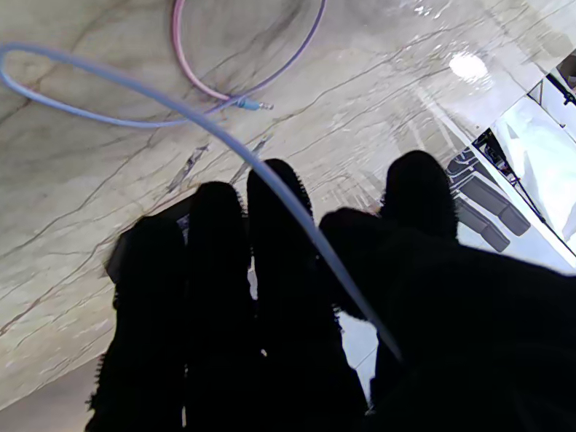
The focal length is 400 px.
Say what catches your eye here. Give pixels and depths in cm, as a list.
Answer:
- plug (251, 104): 21.8 cm

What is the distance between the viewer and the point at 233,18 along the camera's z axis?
0.519 ft

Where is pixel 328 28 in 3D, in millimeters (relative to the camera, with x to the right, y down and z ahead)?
(21, -96, 201)

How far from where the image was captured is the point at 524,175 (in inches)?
141.99

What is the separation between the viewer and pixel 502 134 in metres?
3.705

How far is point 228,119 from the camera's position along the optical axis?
0.710 ft

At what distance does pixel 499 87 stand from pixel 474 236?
0.619 meters

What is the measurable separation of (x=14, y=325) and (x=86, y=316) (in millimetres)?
69

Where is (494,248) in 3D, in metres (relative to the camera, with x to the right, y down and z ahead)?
(0.581, 0.091, 1.091)

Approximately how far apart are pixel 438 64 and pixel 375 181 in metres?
0.261

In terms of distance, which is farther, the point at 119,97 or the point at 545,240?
the point at 545,240

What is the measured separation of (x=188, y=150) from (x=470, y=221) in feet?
3.463

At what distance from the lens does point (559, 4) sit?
0.410 metres

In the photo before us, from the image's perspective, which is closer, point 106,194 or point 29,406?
point 106,194

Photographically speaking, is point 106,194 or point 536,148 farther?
point 536,148

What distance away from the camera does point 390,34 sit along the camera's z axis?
24.6 cm

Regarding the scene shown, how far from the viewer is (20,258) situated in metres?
0.208

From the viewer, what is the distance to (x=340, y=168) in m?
0.423
